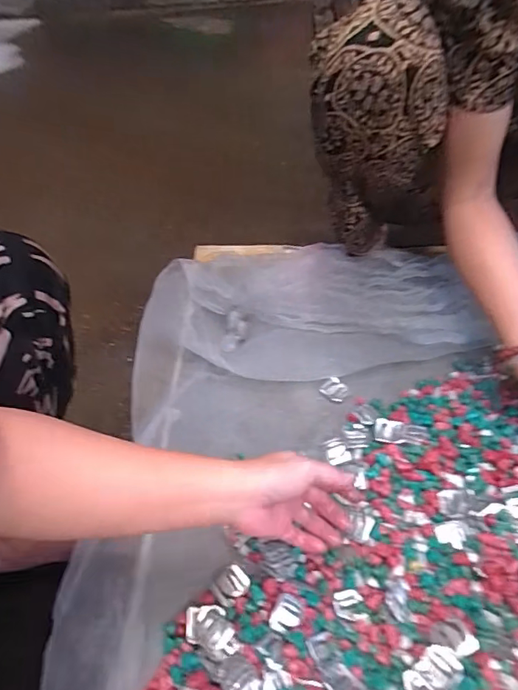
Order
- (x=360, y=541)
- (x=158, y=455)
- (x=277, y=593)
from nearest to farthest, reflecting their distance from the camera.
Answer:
(x=158, y=455) → (x=277, y=593) → (x=360, y=541)

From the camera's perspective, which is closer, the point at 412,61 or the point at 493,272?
the point at 412,61

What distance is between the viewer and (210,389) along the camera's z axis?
0.654m

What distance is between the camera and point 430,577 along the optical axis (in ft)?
1.578

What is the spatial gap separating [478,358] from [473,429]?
0.123m

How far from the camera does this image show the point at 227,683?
0.414 m

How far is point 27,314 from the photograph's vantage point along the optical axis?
400mm

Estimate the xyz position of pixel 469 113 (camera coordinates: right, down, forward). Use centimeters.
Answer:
(20.9, -23.0, 47.4)

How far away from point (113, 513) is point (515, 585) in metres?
0.369

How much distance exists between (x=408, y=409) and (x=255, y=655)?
0.333 meters

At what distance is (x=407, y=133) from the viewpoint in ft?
1.524

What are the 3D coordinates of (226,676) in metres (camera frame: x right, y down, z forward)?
(-0.029, 0.292, 0.420)

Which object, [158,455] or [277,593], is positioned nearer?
[158,455]

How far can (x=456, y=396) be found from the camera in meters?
0.626

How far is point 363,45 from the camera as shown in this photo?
0.412 metres

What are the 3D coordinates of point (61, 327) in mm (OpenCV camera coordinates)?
(-181, -16, 440)

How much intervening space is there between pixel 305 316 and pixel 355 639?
388 millimetres

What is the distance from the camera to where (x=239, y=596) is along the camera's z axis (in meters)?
0.478

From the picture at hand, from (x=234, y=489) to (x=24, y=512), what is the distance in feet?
0.488

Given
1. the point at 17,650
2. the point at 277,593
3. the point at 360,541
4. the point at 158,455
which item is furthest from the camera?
the point at 17,650

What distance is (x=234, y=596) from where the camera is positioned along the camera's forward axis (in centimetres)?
48.1

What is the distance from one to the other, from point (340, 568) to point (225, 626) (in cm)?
12.9
